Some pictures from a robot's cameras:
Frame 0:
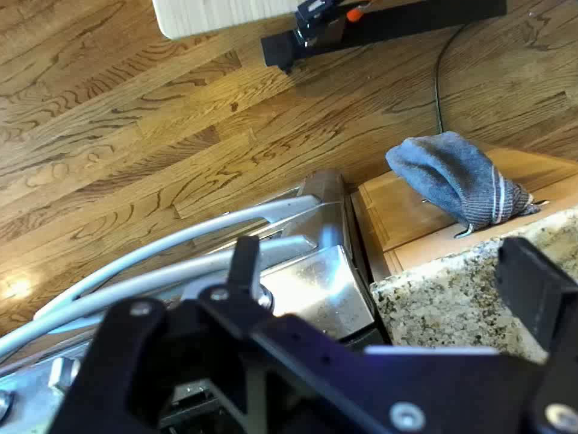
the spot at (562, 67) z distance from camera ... 121.6 cm
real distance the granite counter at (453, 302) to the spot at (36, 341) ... 58.5 cm
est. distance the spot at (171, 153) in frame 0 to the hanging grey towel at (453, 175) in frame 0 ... 93.1 cm
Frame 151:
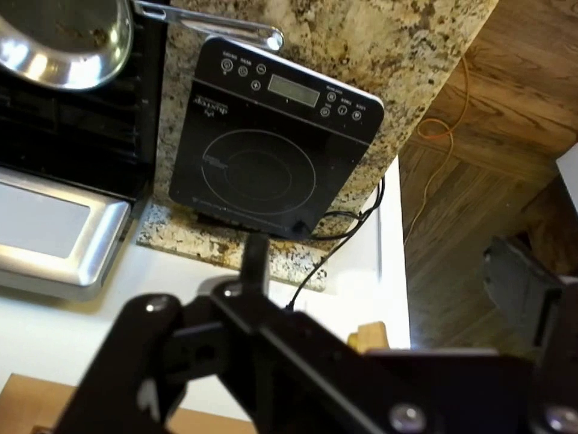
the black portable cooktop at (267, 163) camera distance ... 77.0 cm
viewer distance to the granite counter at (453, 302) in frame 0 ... 49.9 cm
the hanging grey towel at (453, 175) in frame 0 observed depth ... 64.6 cm
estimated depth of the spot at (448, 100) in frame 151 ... 177.0 cm
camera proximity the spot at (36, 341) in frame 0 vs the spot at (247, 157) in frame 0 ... the spot at (36, 341) in frame 0
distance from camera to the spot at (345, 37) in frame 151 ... 65.0 cm
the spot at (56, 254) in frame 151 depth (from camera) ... 71.4 cm
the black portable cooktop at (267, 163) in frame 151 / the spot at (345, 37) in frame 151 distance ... 24.1 cm
